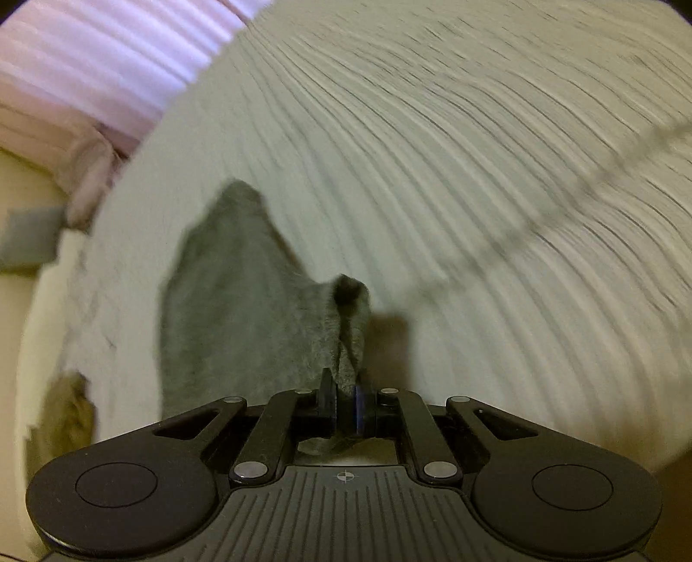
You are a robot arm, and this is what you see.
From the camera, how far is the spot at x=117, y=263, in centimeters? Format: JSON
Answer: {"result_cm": 72.2}
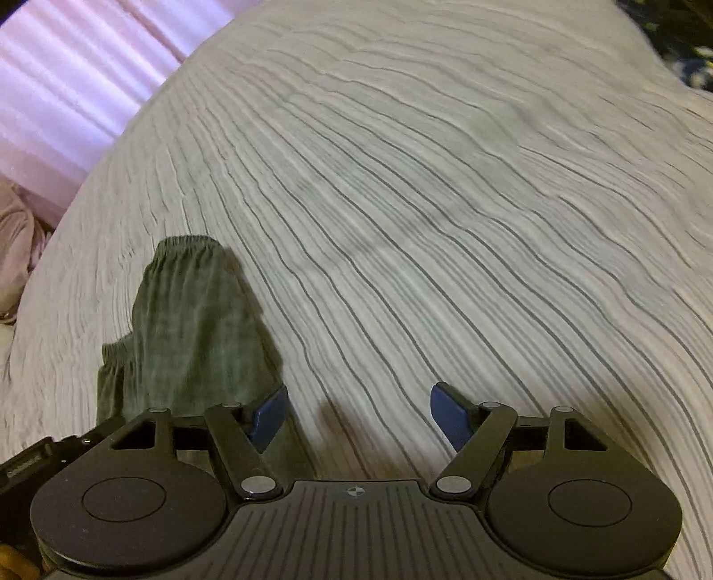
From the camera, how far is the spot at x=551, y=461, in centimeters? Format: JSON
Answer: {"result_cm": 6.0}
